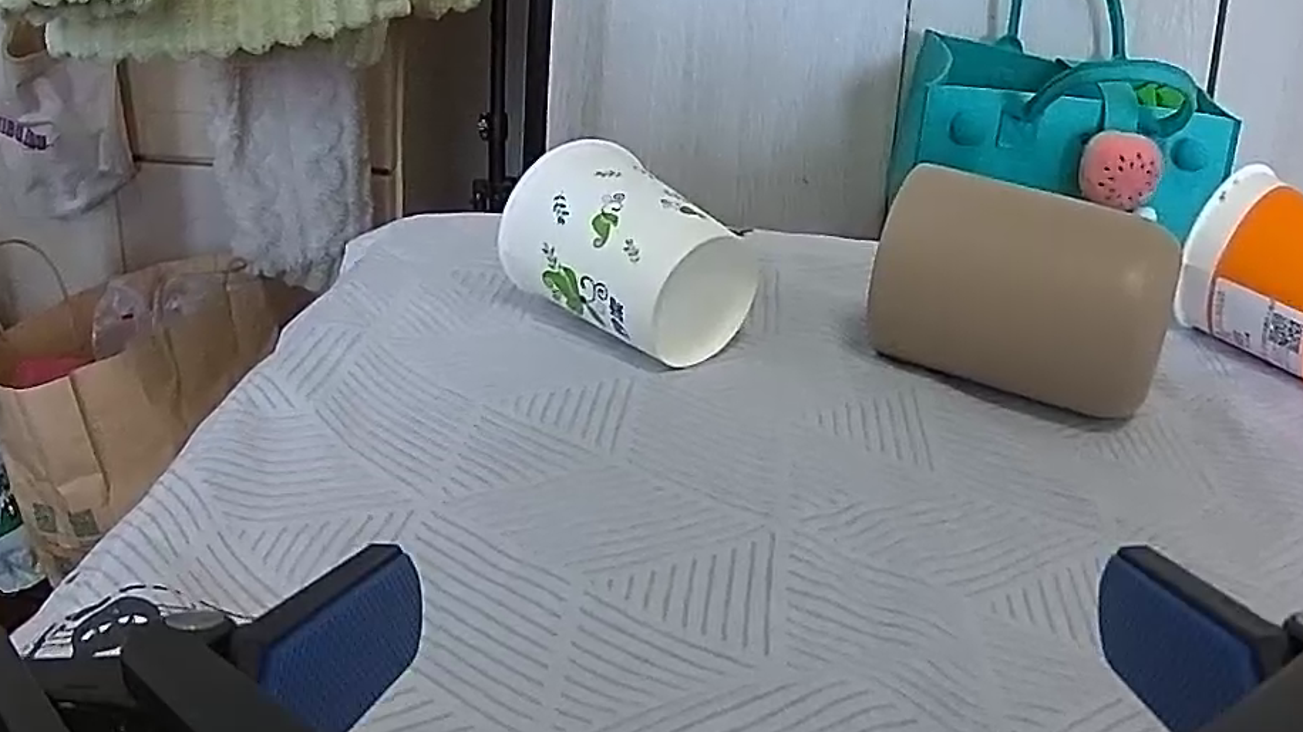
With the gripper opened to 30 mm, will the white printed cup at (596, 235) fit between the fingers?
No

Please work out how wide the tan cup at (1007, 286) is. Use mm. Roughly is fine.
73

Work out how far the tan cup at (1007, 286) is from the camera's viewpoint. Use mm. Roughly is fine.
364

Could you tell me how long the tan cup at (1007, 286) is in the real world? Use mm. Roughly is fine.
107

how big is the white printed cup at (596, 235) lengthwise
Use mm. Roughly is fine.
100

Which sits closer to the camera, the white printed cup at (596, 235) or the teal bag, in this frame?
white printed cup

